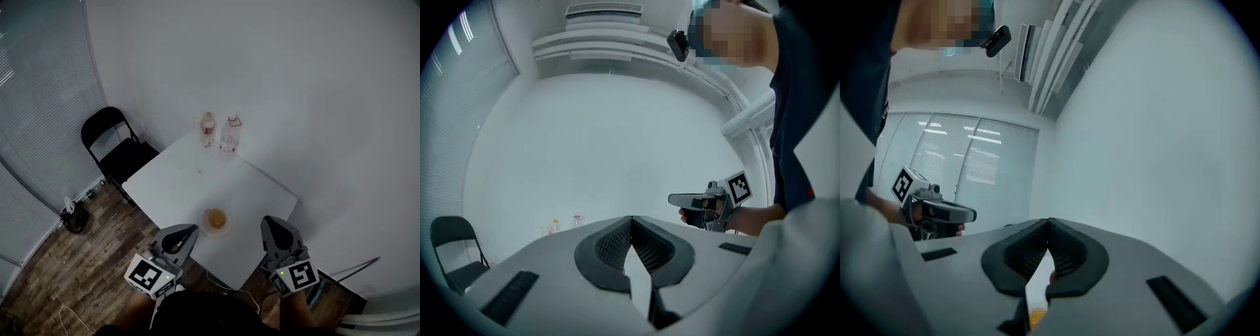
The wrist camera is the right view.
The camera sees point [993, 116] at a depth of 163 centimeters.
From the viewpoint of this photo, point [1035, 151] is 172 centimeters away.
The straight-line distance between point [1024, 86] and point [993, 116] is 112 centimeters.
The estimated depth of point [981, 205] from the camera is 127 centimeters.
